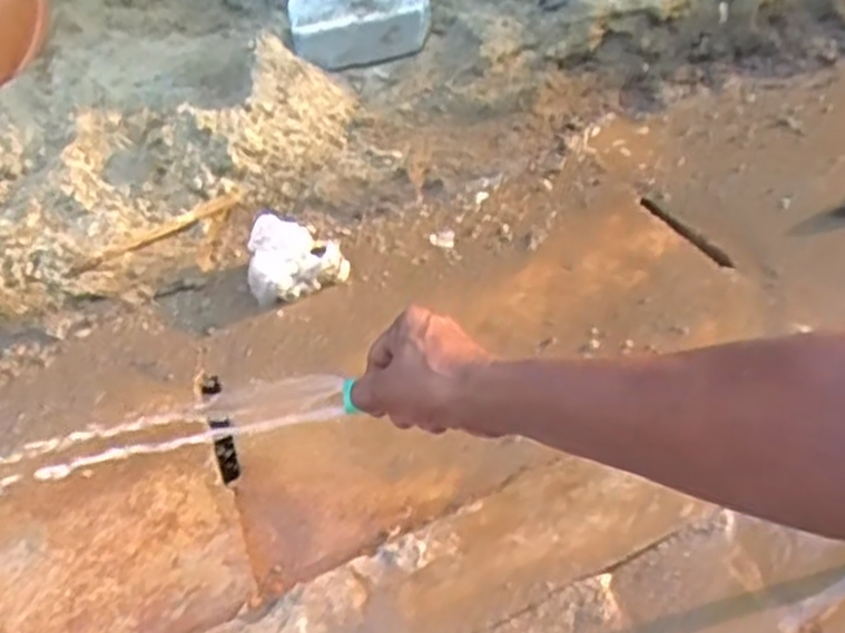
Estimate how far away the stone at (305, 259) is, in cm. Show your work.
Edge pixels: (248, 266), (350, 266)
True size ≈ 13.2 cm
Apparent size = 350 − 248 = 102 px
Focal length ≈ 840 px
Depth = focal length × true size ÷ apparent size = 840 × 13.2 ÷ 102 = 108.7 cm
